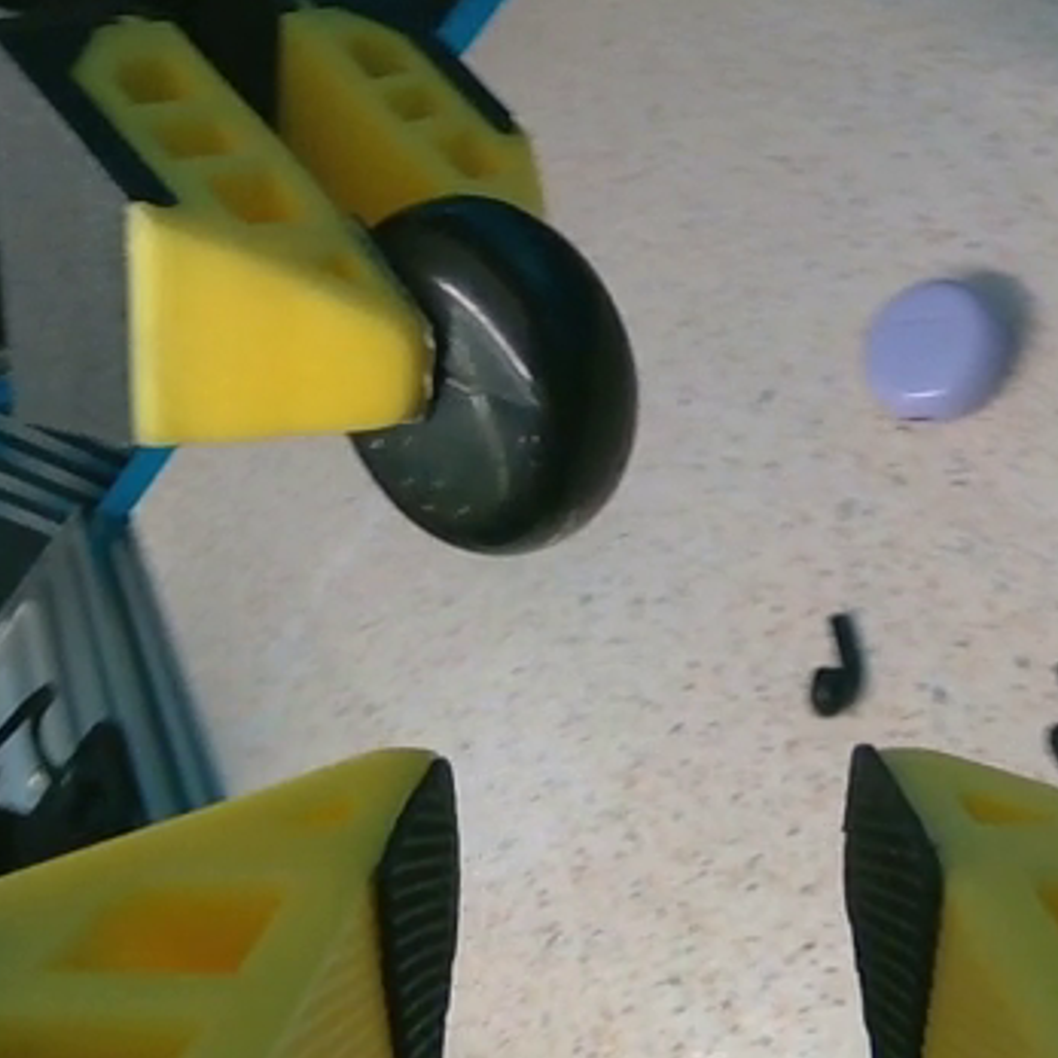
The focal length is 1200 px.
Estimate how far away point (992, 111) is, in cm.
44.0
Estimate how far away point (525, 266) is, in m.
0.145
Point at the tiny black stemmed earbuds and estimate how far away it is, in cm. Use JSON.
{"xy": [839, 669], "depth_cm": 36.8}
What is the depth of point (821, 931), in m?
0.338
